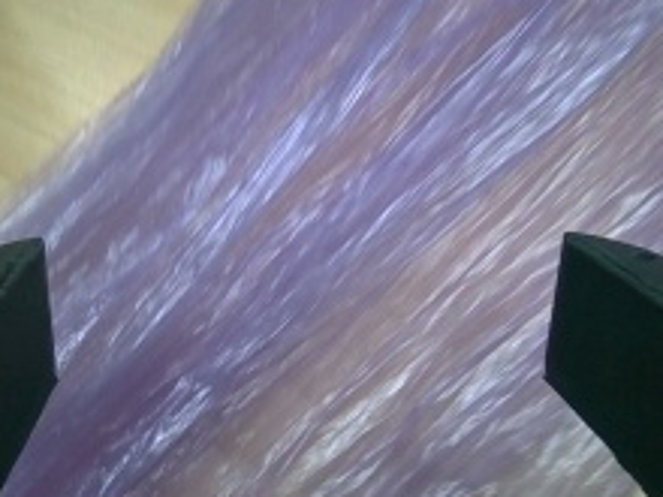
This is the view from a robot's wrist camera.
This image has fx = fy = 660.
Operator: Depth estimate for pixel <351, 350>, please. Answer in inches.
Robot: 5.4 inches
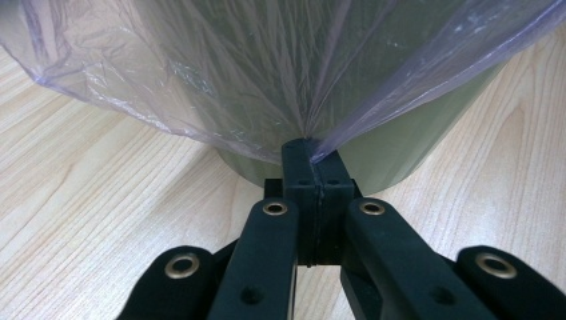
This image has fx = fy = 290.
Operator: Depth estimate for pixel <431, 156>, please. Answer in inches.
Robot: 7.0 inches
